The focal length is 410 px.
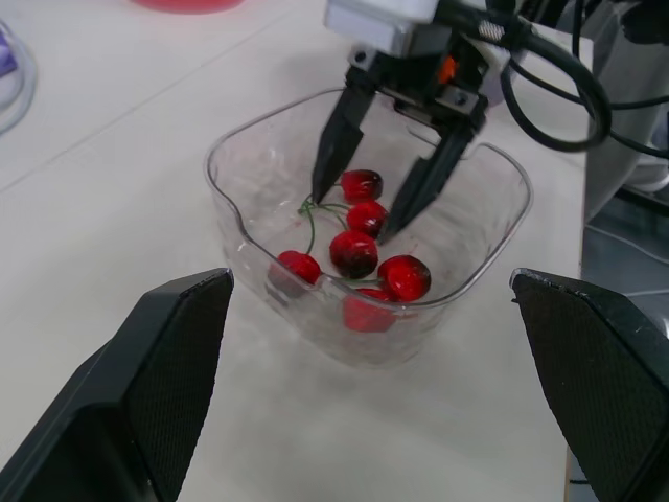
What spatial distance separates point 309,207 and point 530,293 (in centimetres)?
21.7

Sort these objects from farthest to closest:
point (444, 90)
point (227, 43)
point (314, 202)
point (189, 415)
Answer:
point (227, 43)
point (314, 202)
point (444, 90)
point (189, 415)

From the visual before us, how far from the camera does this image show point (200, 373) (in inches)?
3.07

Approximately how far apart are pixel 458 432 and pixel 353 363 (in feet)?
0.21

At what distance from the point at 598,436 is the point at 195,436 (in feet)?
0.23

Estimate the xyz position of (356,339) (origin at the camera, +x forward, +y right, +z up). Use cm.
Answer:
(22.6, 1.2, -4.8)

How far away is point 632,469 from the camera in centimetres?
6.2

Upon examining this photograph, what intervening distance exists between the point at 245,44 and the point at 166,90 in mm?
126

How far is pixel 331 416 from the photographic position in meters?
0.20

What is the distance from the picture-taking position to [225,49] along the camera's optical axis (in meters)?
0.45

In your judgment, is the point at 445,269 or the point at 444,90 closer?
the point at 444,90

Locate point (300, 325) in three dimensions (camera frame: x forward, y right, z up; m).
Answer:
(0.232, -0.019, -0.042)

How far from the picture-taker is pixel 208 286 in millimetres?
84

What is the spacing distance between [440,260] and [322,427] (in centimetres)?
13.6

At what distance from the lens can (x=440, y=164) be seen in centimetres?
21.2

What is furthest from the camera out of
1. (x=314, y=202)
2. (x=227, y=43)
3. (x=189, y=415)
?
(x=227, y=43)

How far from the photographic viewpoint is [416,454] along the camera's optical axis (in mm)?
198

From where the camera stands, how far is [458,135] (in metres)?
0.20

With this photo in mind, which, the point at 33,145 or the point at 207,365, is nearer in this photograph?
the point at 207,365

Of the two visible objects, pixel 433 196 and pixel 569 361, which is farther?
pixel 433 196

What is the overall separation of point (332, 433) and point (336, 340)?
0.05m

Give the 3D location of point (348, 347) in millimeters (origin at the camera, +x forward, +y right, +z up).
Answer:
(227, 7, -53)

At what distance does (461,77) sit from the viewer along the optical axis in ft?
0.64
